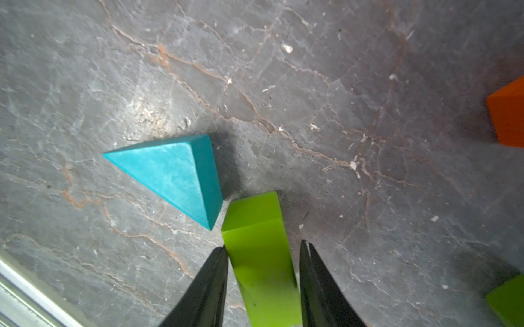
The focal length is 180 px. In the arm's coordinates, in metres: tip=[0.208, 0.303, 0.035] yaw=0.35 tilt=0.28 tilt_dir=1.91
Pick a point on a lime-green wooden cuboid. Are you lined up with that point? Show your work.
Lime-green wooden cuboid: pixel (255, 221)
Going straight down, the gripper lands at: (267, 264)
Gap right in the image ≈ -0.007 m
Gap up in the image ≈ 0.025 m
Image right, in the arm's axes = (cos(yaw), sin(yaw)) = (cos(0.35), sin(0.35)) = (0.939, 0.343)
Image up, in the arm's axes = (-sin(yaw), cos(yaw)) = (-0.343, 0.939)
Move = gap right · image right + gap up · image up = -0.007 · (0.939, 0.343) + 0.025 · (-0.343, 0.939) = (-0.015, 0.021) m
New position = tip + move = (0.208, 0.303) + (-0.015, 0.021) = (0.193, 0.324) m
Distance to move = √((-0.015)² + 0.021²) = 0.026 m
Lined up (within 0.02 m)? 0.026 ≥ 0.02, so no
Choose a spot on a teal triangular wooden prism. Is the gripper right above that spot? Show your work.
Teal triangular wooden prism: pixel (175, 175)
Going straight down, the gripper lands at: (267, 264)
Gap right in the image ≈ -0.042 m
Gap up in the image ≈ 0.046 m
Image right, in the arm's axes = (cos(yaw), sin(yaw)) = (cos(0.35), sin(0.35)) = (0.939, 0.343)
Image up, in the arm's axes = (-sin(yaw), cos(yaw)) = (-0.343, 0.939)
Move = gap right · image right + gap up · image up = -0.042 · (0.939, 0.343) + 0.046 · (-0.343, 0.939) = (-0.055, 0.029) m
New position = tip + move = (0.208, 0.303) + (-0.055, 0.029) = (0.153, 0.332) m
Distance to move = √((-0.055)² + 0.029²) = 0.062 m
Lined up (within 0.02 m)? 0.062 ≥ 0.02, so no
